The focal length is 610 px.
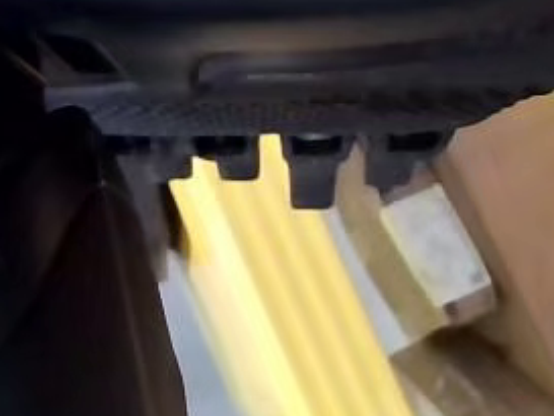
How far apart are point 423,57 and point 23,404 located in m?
0.049

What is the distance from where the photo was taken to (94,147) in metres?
0.066

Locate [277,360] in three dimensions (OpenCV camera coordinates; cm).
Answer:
(0.0, 6.8, 27.1)

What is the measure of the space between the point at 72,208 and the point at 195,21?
0.82 inches

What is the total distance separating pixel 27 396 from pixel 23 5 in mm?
33

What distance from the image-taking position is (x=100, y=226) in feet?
0.203

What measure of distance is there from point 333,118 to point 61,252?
39 millimetres

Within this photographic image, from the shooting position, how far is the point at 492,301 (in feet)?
1.696

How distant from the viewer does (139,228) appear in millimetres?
72

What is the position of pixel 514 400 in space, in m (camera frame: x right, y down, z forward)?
(0.187, 0.155, 0.506)

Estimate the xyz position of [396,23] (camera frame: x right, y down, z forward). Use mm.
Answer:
(10, -16, 57)

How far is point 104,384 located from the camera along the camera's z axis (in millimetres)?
59

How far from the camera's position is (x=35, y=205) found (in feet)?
0.173

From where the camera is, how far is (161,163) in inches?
4.47

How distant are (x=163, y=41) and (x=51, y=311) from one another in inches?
1.06

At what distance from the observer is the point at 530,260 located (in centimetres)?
51.6

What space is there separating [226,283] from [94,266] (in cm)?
22.5

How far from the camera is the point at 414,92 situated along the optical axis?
0.231 feet
